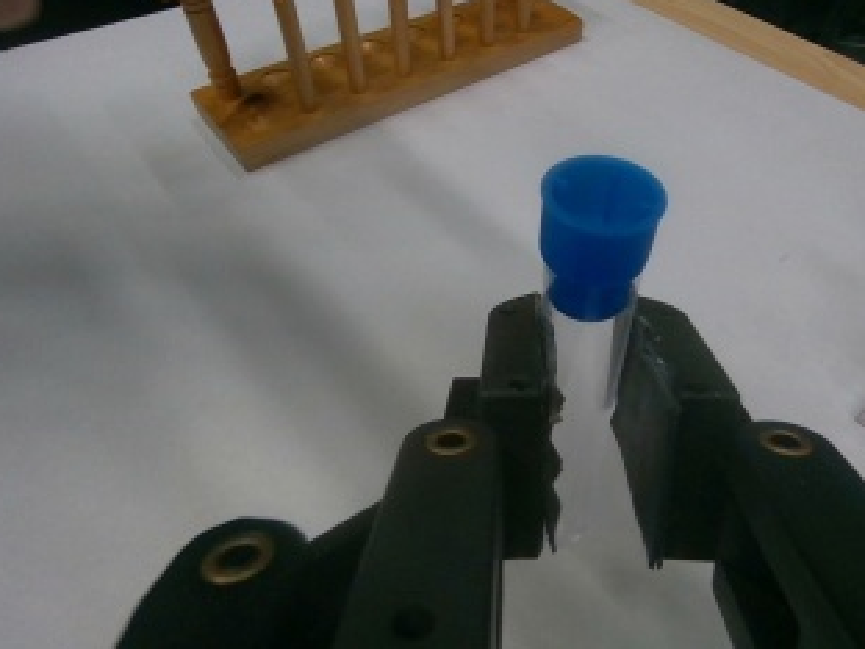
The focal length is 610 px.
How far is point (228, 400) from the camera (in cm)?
22.8
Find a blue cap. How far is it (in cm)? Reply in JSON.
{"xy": [603, 234], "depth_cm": 6.2}
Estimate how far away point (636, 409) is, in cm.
8.9
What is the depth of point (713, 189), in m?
0.32
